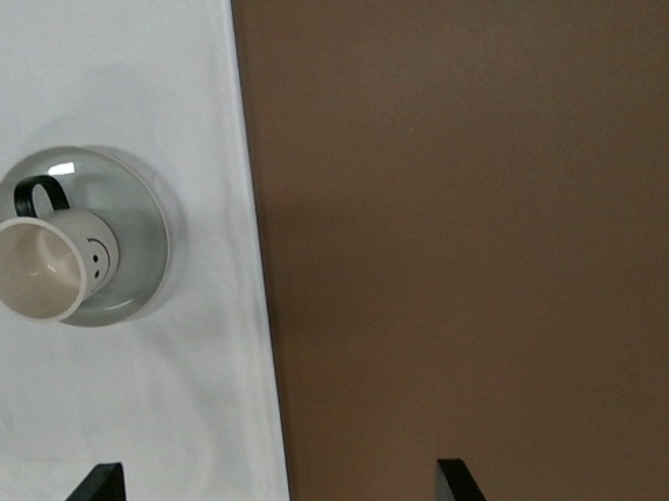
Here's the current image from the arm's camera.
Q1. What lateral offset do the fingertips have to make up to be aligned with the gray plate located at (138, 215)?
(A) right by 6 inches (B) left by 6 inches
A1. B

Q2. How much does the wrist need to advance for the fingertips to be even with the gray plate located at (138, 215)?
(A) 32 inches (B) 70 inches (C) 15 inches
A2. C

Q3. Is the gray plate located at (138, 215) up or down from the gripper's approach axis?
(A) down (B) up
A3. B

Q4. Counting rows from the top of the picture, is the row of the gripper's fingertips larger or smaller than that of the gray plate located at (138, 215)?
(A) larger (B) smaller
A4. A

